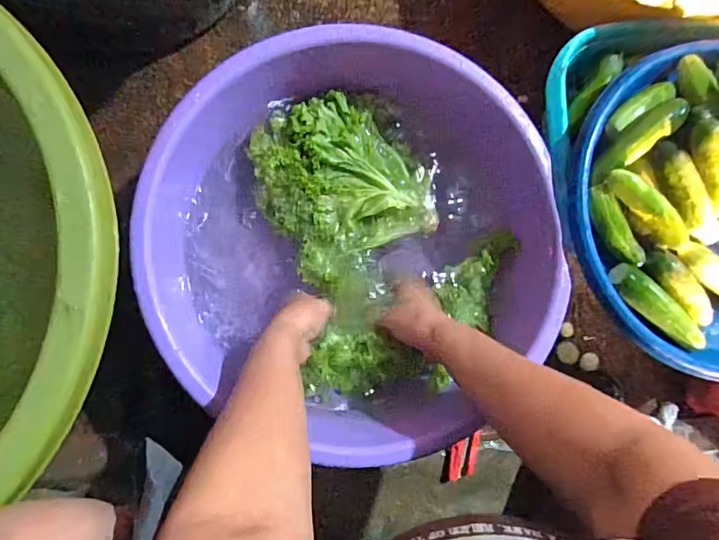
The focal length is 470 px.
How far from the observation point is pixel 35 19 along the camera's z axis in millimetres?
505

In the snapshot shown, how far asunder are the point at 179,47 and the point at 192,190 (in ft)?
0.799

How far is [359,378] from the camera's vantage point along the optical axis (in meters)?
0.555

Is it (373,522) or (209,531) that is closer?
(209,531)

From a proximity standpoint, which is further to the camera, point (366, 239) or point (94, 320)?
point (366, 239)

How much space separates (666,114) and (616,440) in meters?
0.356

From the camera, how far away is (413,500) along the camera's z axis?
1.973 ft

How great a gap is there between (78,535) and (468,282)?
0.442 metres

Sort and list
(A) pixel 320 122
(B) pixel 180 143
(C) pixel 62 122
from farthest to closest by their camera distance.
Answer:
(A) pixel 320 122, (B) pixel 180 143, (C) pixel 62 122

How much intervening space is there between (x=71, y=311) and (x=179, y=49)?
44.7 cm

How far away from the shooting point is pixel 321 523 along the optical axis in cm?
59.2

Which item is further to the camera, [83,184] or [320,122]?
[320,122]

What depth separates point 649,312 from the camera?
0.508 metres

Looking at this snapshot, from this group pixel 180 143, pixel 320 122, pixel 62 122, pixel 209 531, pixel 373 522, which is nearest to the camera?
pixel 209 531

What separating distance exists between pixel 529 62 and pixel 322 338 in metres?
0.495

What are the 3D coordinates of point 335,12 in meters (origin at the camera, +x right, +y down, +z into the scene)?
(-0.033, -0.362, 0.667)

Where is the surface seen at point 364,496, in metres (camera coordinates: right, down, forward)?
(0.006, 0.287, 0.600)

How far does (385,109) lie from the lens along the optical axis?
55.5 centimetres

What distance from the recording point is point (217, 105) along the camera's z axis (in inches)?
18.94

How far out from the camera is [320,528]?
59.0 cm

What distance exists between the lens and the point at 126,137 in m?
0.644

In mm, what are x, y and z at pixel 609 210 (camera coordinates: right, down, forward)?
(269, -64, 511)

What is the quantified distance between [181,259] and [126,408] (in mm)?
237
